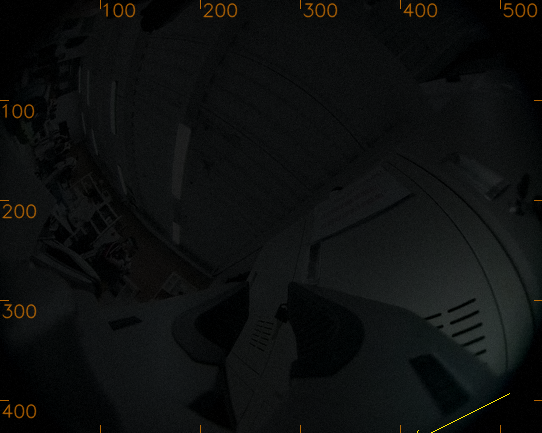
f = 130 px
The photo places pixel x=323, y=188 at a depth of 4 ft.
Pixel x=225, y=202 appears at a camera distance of 7 ft.
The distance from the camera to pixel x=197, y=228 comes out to 10 ft.
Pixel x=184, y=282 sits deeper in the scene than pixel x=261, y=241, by 5 ft.
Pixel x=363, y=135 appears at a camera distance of 3 ft.
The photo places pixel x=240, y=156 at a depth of 5 ft.
